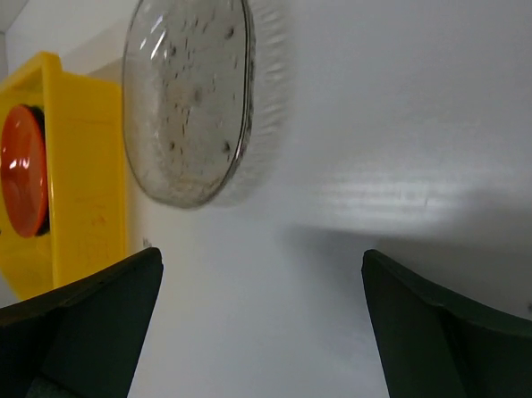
### whats the distance to the orange plate at <22, 149> from the gripper fingers
Answer in m.
0.367 metres.

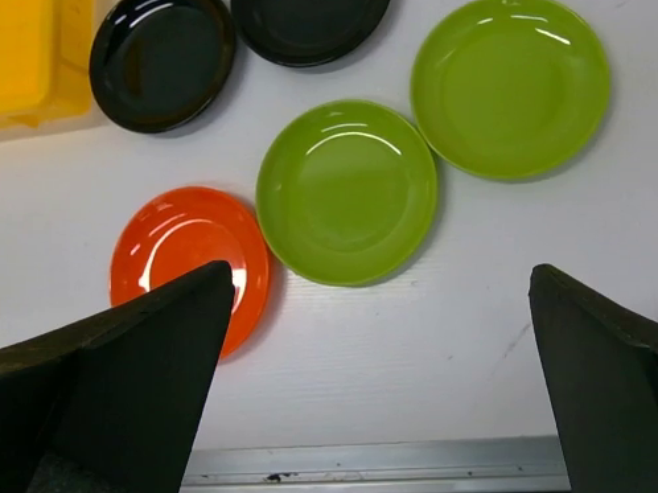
### whats the distance to the lime green plate at <511, 74> from the gripper fingers
Answer in m.
0.309 metres.

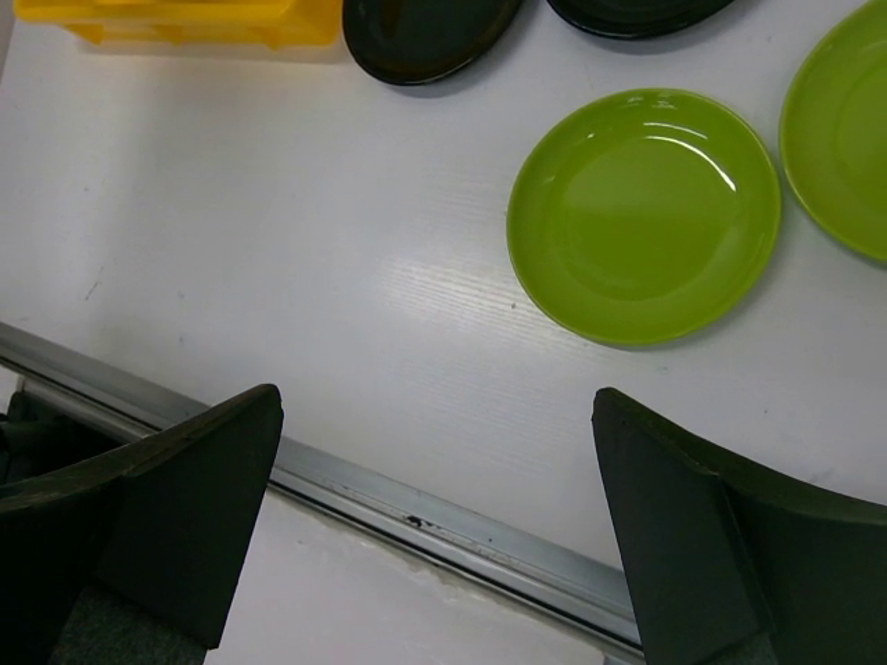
### whats the distance to the black plate at <408, 42> from the gripper fingers
Answer in m.
0.342 metres.

